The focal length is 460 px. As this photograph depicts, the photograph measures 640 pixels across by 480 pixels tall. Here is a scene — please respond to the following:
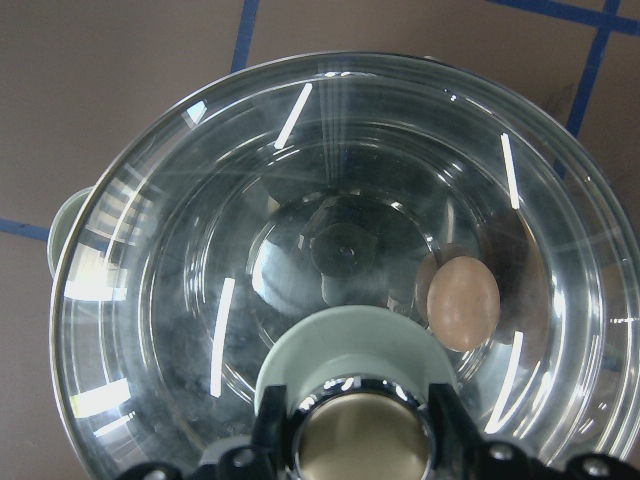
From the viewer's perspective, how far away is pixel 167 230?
225 mm

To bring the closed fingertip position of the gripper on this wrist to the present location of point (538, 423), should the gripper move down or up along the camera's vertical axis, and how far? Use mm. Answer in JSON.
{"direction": "down", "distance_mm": 27}

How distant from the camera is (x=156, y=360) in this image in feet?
0.742

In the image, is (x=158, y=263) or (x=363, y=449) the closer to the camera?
(x=363, y=449)

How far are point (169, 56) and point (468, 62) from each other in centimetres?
21.3

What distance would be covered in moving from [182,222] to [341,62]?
0.109m

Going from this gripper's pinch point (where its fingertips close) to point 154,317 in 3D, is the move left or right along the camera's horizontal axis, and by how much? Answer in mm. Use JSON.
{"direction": "left", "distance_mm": 96}

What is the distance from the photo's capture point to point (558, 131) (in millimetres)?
182

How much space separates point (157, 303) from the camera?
0.230 metres

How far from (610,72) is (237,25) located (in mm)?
265

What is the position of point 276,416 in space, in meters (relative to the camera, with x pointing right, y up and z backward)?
(-0.014, -0.052, -0.134)

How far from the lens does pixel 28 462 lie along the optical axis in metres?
0.386

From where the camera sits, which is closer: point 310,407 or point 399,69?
point 310,407

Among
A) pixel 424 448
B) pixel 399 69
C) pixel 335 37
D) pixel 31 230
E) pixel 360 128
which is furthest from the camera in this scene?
pixel 31 230

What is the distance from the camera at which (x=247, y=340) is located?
26.8 centimetres

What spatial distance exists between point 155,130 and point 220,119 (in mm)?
28

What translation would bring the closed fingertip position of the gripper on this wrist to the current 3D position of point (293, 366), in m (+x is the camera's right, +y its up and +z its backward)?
(-0.022, 0.014, -0.003)

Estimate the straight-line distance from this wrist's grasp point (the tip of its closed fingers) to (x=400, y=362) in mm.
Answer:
22

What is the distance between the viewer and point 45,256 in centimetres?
35.7

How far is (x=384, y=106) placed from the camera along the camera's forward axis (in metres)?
0.212

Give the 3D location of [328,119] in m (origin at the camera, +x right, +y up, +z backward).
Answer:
(0.001, 0.056, -0.221)

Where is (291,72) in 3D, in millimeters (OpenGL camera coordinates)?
(-15, 70, -196)

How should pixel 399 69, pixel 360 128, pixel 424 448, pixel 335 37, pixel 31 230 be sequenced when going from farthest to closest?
1. pixel 31 230
2. pixel 335 37
3. pixel 360 128
4. pixel 399 69
5. pixel 424 448

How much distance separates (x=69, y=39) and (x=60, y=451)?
1.075 feet

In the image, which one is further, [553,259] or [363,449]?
[553,259]

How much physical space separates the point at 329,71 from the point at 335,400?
0.135 meters

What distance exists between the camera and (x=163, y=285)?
233mm
